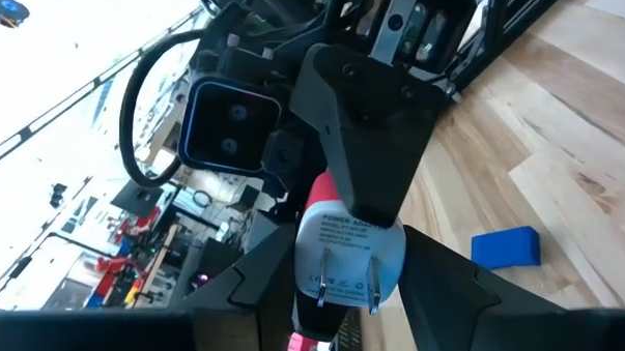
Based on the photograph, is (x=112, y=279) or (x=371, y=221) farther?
(x=112, y=279)

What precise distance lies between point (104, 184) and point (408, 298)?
15.673ft

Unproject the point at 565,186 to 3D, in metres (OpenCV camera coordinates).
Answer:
(0.242, 0.011, 0.311)

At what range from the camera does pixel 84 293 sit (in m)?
3.484

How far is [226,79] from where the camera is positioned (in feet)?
0.525

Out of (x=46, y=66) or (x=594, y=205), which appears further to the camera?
(x=46, y=66)

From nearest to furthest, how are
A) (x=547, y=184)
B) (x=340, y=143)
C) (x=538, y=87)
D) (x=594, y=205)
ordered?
1. (x=340, y=143)
2. (x=594, y=205)
3. (x=547, y=184)
4. (x=538, y=87)

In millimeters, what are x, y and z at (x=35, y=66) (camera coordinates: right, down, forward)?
(-2767, -1088, 3434)

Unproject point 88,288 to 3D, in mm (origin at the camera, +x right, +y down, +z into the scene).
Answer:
(-2338, 1182, 3519)

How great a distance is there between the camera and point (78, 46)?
3.741 m

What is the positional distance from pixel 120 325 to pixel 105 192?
15.573 feet

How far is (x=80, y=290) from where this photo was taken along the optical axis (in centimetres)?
347.8

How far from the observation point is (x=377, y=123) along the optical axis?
0.118 metres

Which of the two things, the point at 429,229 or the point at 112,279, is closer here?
the point at 429,229

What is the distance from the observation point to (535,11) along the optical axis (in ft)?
1.501

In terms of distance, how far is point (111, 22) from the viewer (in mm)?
3958

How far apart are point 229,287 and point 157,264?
4003 mm

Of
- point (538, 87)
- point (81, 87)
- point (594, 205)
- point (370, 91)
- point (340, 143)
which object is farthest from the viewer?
point (81, 87)

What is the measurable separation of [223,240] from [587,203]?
13.764ft

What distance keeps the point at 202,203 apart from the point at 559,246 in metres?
4.442

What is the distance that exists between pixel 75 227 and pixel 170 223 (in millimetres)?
968

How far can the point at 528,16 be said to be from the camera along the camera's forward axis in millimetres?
460

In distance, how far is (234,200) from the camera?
15.067 feet
